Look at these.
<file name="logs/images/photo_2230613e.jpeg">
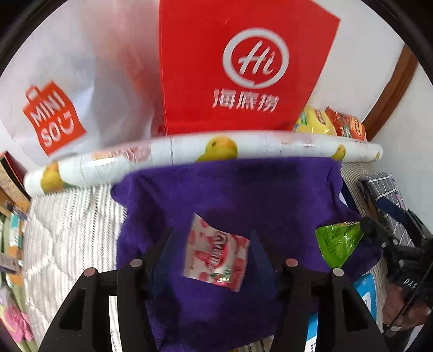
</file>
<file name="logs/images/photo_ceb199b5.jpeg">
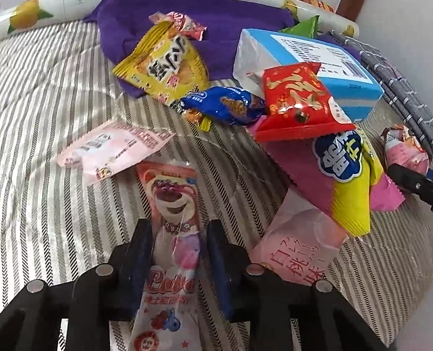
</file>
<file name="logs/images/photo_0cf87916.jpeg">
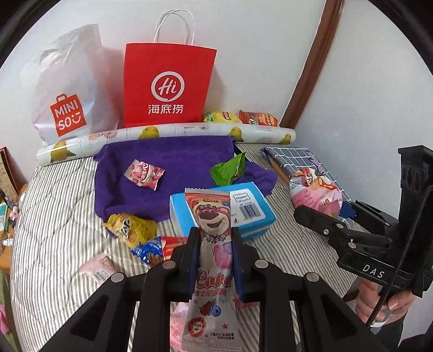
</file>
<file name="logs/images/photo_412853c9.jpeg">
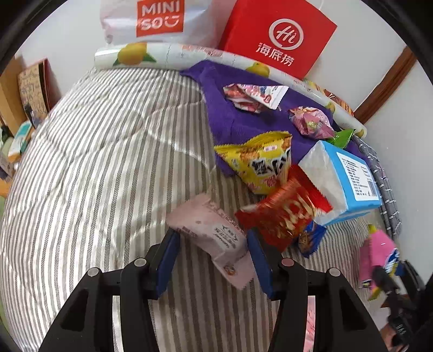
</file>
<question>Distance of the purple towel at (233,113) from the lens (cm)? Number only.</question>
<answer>15.7</answer>
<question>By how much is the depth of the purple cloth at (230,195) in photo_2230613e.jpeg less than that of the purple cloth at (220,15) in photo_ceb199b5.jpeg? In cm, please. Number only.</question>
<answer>11.4</answer>
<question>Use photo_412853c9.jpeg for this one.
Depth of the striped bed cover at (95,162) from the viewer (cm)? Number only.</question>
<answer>13.1</answer>
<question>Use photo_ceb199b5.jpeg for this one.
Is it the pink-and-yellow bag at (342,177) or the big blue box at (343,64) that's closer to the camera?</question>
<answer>pink-and-yellow bag</answer>
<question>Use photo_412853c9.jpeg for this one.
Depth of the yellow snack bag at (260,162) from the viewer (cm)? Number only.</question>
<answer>13.5</answer>
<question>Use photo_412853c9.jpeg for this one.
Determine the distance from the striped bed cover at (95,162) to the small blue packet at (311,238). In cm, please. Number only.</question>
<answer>22.7</answer>
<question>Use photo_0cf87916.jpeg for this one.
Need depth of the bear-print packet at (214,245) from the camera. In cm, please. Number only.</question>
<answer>9.9</answer>
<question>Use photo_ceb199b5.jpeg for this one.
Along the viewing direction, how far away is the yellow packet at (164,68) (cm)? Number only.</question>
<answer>15.1</answer>
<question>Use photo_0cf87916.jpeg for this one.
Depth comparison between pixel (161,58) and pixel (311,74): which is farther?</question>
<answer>pixel (311,74)</answer>
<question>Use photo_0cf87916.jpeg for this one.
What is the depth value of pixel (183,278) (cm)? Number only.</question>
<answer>6.8</answer>
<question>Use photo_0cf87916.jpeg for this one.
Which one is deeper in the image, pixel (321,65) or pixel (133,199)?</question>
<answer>pixel (321,65)</answer>
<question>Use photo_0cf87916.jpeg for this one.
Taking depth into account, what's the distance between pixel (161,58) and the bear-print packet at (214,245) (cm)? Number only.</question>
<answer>40.8</answer>
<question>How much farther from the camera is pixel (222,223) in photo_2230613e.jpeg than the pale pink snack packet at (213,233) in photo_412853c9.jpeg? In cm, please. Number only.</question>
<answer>8.5</answer>
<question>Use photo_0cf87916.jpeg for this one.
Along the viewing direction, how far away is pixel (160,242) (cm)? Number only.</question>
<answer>20.9</answer>
